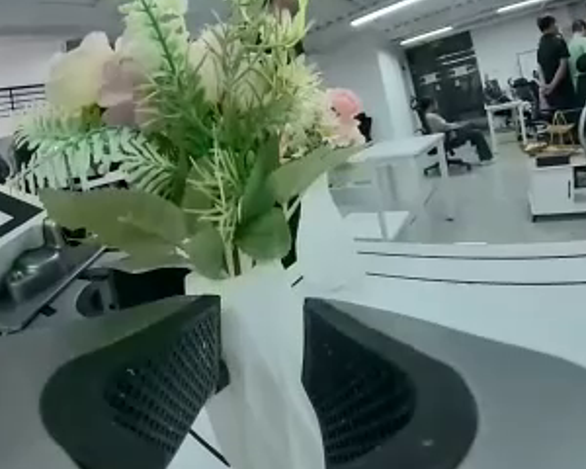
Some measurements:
**Question:** How far into the scene is the spot at column 319, row 280, counting from the camera? Reply in plain English.
**Answer:** The scene depth at the spot at column 319, row 280 is 50.7 cm.

**Question:** Compute the norm of the vector from the spot at column 36, row 12 to the spot at column 334, row 280. Reply in plain English.
**Answer:** Straight-line distance, the spot at column 36, row 12 to the spot at column 334, row 280: 353.4 cm.

**Question:** What's the distance from my viewpoint to the spot at column 352, row 256? Reply in plain English.
**Answer:** The z-distance from the camera to the spot at column 352, row 256 is 48.8 cm.

**Question:** If I drew a straight line from the spot at column 448, row 272 to the spot at column 114, row 24, how long would it be? Reply in plain English.
**Answer:** The distance of the spot at column 448, row 272 from the spot at column 114, row 24 is about 387.6 cm.

**Question:** Along the viewing direction, how far away is the spot at column 334, row 280? Reply in plain English.
**Answer:** The camera sees the spot at column 334, row 280 at a depth of 49.8 cm.

**Question:** Tell me the distance between the camera and the spot at column 114, row 24. Reply in plain English.
**Answer:** The spot at column 114, row 24 sits 245.1 cm from the camera.

